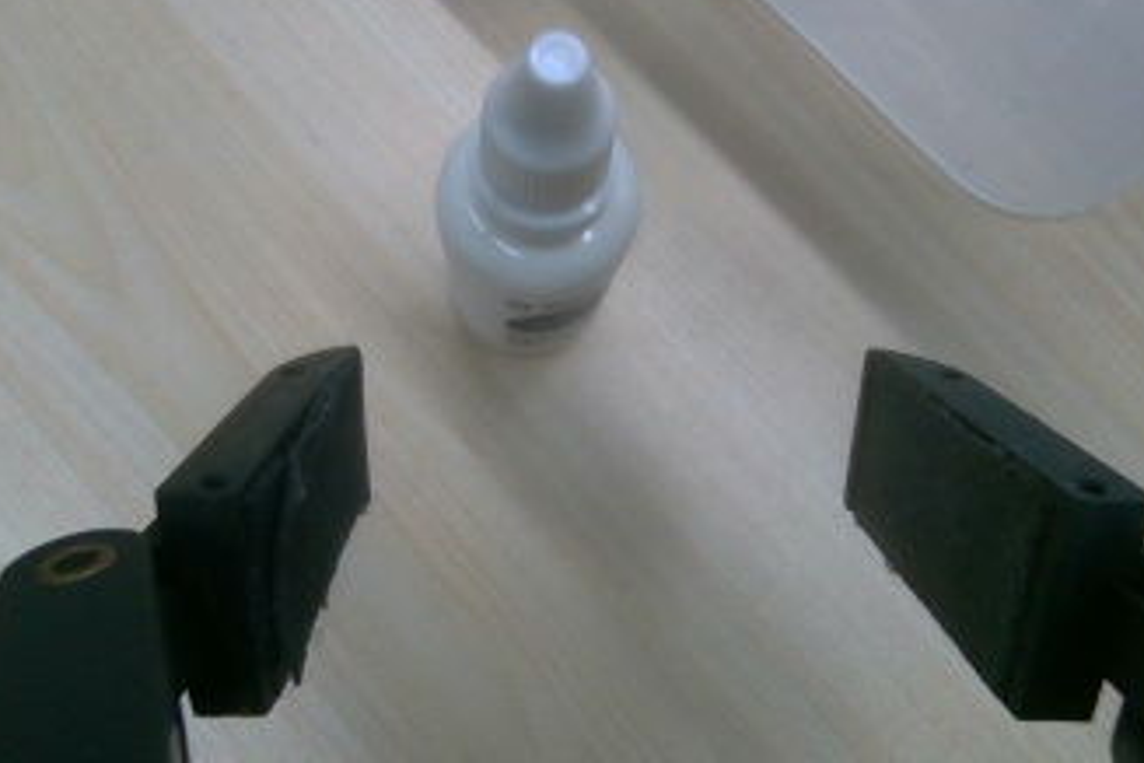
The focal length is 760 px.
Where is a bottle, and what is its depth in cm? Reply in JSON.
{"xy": [540, 194], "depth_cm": 9.5}
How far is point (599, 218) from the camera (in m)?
0.10
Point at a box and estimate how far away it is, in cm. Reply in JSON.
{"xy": [1019, 43], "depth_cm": 17.9}
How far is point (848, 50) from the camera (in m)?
0.17
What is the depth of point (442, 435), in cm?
15.2
